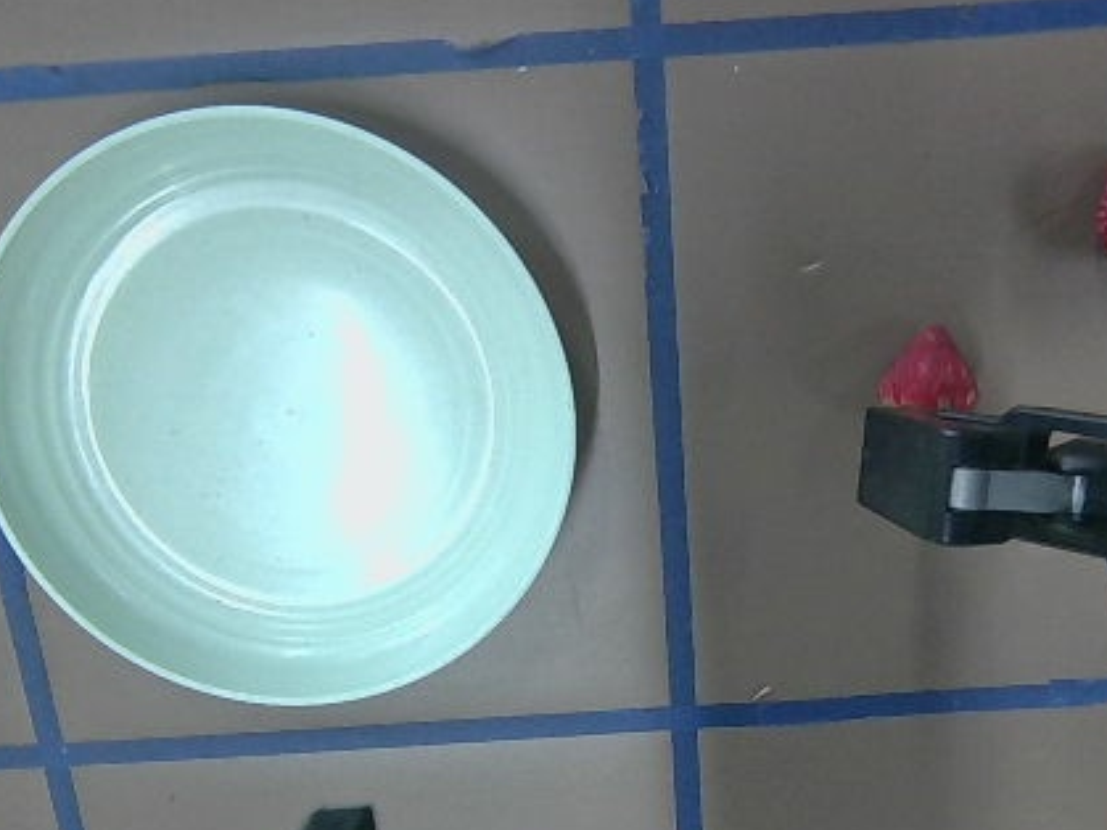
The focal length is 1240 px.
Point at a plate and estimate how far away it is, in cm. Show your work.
Pixel: (270, 403)
Opposite edges: (44, 183), (492, 631)
Size in pixels = √((492 − 44)² + (631 − 183)²) = 634 px
Physical size ≈ 19.9 cm
Distance = focal length × physical size / size in pixels = 1240 × 19.9 / 634 = 38.9 cm
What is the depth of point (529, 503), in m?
0.420
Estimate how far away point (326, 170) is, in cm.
38.7
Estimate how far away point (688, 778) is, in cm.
47.3
